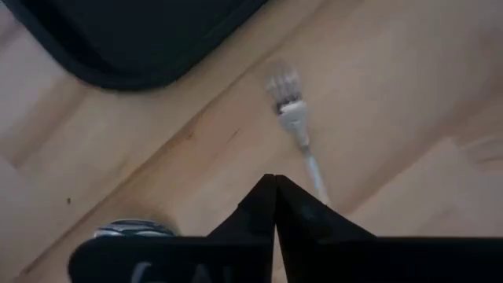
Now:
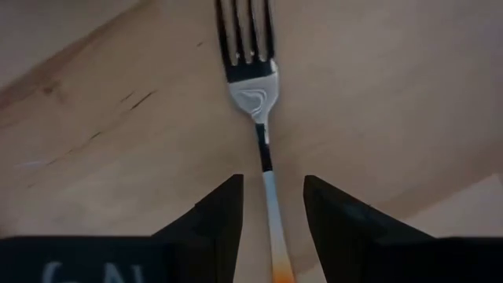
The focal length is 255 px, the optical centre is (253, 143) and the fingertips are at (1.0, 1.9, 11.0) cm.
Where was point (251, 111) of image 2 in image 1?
[292, 129]
